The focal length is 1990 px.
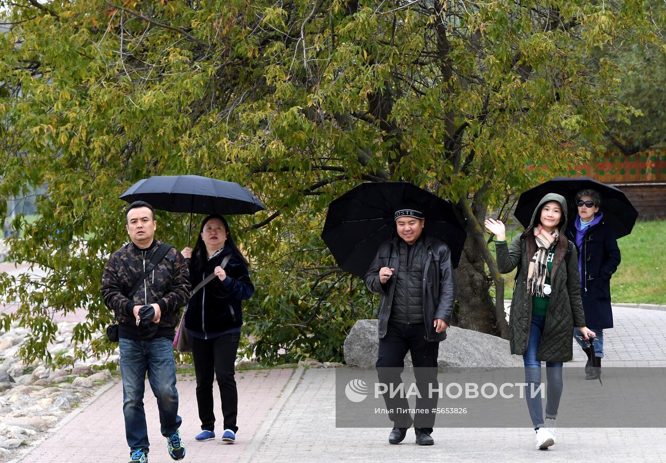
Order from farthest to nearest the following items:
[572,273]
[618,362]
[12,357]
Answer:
[12,357] → [618,362] → [572,273]

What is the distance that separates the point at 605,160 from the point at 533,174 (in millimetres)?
44983

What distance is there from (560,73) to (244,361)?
815cm

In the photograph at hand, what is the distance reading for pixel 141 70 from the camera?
20.0 m

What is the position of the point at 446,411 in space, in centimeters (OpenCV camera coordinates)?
(93, 148, 1636)

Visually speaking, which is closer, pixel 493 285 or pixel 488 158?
pixel 488 158

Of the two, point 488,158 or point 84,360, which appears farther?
point 84,360

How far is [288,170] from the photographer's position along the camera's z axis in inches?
790

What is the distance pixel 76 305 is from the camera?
2152 centimetres

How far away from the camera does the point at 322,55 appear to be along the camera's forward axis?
1855cm

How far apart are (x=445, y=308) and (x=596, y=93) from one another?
29.5 feet

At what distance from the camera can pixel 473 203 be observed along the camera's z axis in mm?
23091

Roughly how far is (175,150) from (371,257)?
4.28 m

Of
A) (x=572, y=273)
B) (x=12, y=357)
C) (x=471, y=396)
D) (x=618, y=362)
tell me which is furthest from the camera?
(x=12, y=357)

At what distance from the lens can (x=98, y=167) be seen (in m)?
19.5

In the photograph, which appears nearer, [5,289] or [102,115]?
[102,115]

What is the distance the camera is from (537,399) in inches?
519

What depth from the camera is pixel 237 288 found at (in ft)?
45.6

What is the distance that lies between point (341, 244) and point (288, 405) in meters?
2.95

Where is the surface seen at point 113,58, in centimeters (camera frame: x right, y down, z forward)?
(-221, -174, 1999)

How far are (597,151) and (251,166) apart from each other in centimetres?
650

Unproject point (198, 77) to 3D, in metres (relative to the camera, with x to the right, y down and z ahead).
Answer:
(-1.24, -1.41, 18.27)

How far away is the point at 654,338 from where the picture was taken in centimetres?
2517
